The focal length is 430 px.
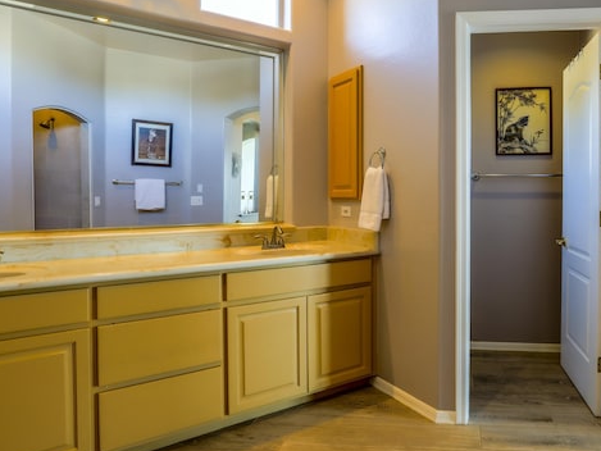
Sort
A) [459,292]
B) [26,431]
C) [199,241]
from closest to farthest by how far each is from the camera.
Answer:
1. [26,431]
2. [459,292]
3. [199,241]

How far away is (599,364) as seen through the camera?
223 cm

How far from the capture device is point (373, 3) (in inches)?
100

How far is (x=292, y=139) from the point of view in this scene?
2.91 metres

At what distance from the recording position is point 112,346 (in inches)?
74.6

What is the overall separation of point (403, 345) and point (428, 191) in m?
0.91

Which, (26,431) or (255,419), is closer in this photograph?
(26,431)

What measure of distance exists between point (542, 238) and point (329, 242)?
166 cm

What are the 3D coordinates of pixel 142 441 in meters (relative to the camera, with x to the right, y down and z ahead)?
(-0.69, 0.95, 1.99)

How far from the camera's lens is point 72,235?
2.30 meters

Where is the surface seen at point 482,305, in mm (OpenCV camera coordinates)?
(1430, 624, 3334)

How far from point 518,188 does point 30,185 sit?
3175mm

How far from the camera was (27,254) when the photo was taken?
2185 mm

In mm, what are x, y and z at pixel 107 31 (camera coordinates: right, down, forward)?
(-1051, -1061, 2333)

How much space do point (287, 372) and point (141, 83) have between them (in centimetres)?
180

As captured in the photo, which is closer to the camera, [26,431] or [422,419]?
[26,431]

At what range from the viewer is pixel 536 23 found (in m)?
2.04

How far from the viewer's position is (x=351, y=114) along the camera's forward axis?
2748 mm

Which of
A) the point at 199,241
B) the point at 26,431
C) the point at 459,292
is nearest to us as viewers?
the point at 26,431

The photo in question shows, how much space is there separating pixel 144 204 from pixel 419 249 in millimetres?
1577

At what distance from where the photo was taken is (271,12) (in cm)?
282

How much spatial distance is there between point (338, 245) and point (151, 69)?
1548mm
